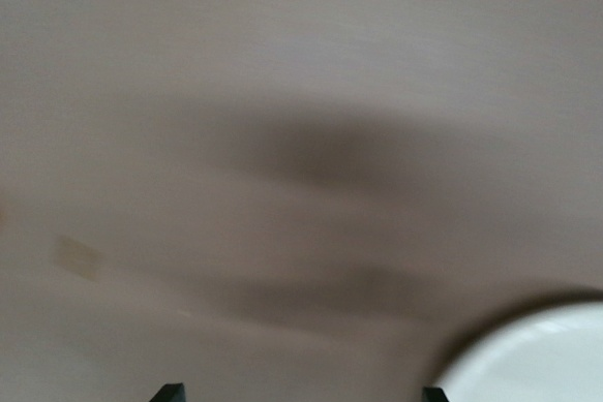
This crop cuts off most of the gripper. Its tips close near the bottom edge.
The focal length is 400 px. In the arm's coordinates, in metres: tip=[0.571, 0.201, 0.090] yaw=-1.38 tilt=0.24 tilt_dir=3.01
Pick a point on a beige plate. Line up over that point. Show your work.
Beige plate: at (579, 351)
Going straight down, the gripper lands at: (326, 294)
Gap right in the picture ≈ 0.158 m
Gap up in the picture ≈ -0.034 m
Picture right, in the arm's axes = (cos(yaw), sin(yaw)) = (cos(-1.38), sin(-1.38)) = (0.190, -0.982)
Picture up, in the arm's axes = (-sin(yaw), cos(yaw)) = (0.982, 0.190)
Move = gap right · picture right + gap up · picture up = 0.158 · (0.190, -0.982) + (-0.034) · (0.982, 0.190) = (-0.003, -0.162) m
New position = tip + move = (0.571, 0.201) + (-0.003, -0.162) = (0.568, 0.039) m
Length of the move = √((-0.003)² + (-0.162)²) = 0.162 m
Already lined up (within 0.02 m)? 0.162 ≥ 0.02, so no
